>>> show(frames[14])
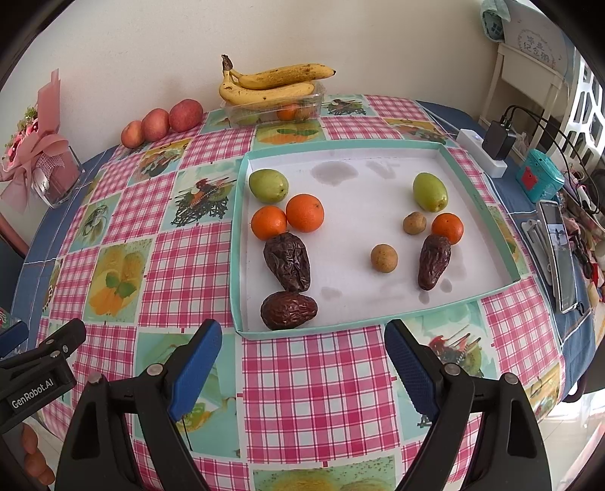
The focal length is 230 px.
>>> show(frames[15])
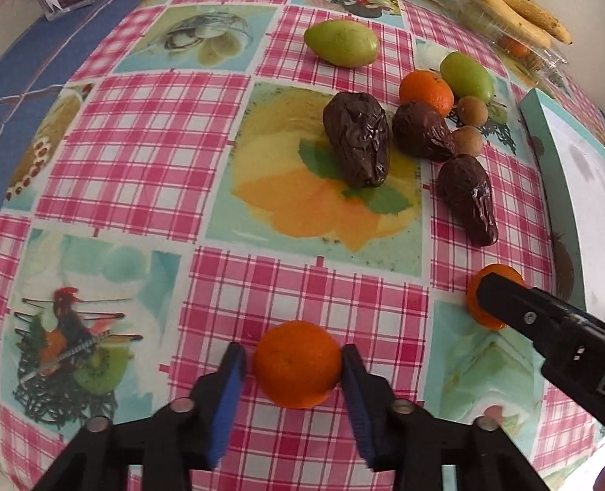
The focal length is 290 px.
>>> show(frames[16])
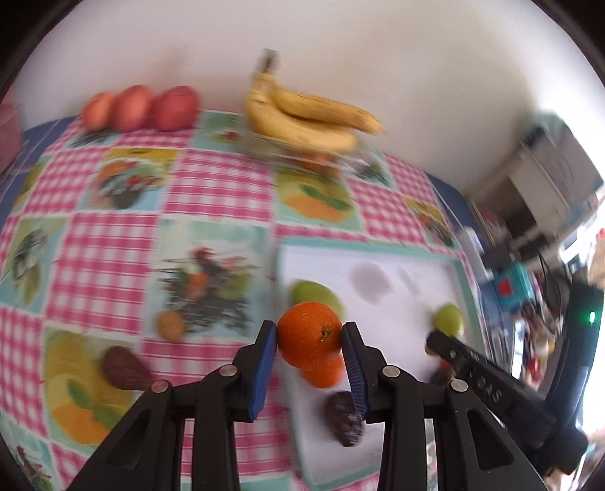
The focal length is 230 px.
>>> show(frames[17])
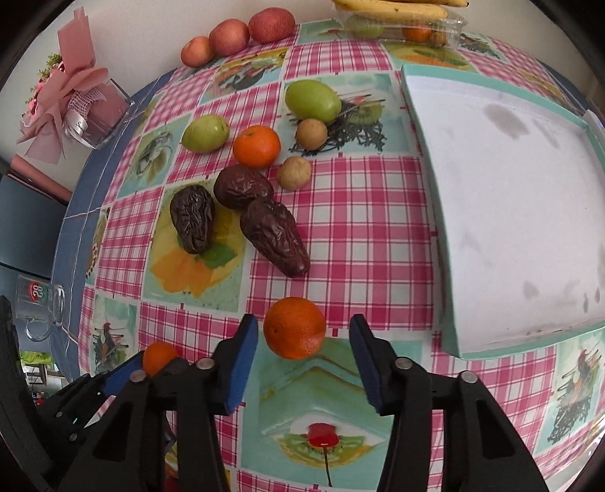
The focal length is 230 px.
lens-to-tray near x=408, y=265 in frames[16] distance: 0.30 metres
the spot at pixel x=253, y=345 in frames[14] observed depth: 0.19 metres
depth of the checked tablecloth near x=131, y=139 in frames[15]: 0.15 metres
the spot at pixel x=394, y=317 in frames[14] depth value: 0.17 metres
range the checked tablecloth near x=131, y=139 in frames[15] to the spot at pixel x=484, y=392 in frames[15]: 0.26 metres
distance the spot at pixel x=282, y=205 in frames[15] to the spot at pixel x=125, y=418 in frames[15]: 0.13 metres
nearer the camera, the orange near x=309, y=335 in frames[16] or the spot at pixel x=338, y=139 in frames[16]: The orange near x=309, y=335 in frames[16]
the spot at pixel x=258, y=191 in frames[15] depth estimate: 0.15 metres
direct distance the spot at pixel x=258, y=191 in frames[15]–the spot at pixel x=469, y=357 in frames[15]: 0.15 metres
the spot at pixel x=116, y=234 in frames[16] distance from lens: 0.17 metres
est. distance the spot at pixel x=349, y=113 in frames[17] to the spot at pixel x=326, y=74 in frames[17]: 0.07 metres
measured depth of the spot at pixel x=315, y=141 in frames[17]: 0.16 metres
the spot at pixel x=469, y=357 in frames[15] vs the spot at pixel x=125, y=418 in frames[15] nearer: The spot at pixel x=125, y=418 in frames[15]
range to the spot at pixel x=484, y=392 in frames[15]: 0.13 metres
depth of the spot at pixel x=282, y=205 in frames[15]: 0.15 metres
